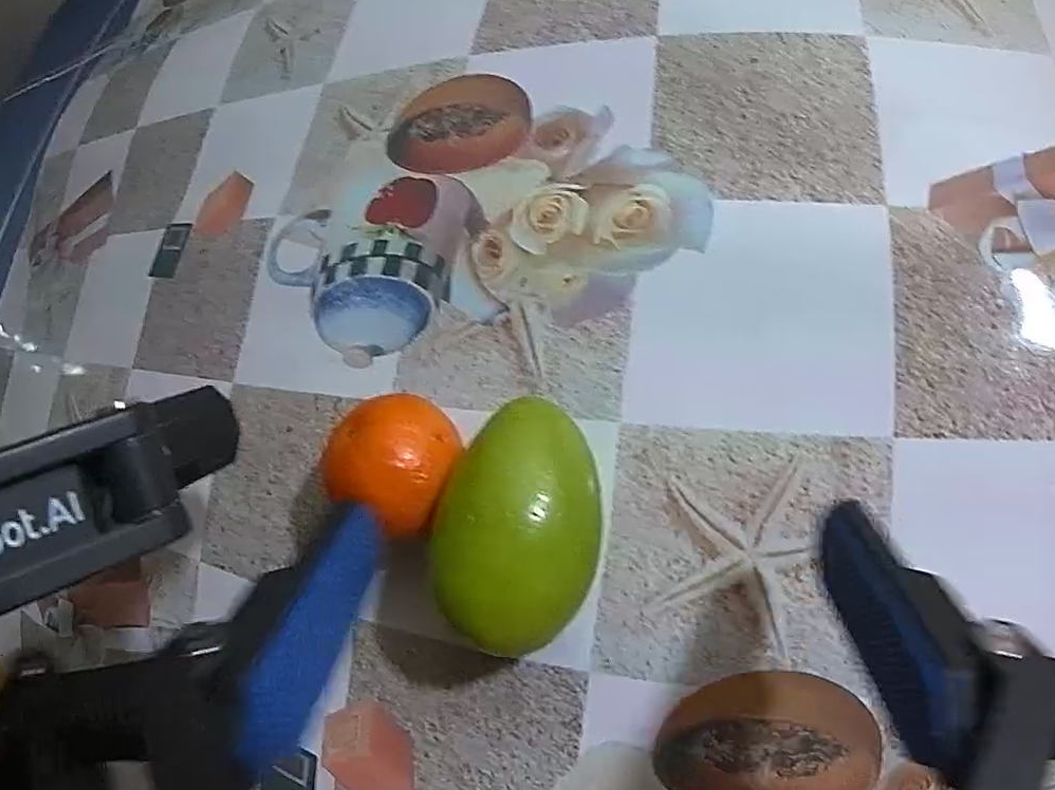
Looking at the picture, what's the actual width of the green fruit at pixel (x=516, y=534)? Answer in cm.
About 3.4 cm

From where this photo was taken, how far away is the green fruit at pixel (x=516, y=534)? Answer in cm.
About 12.0 cm

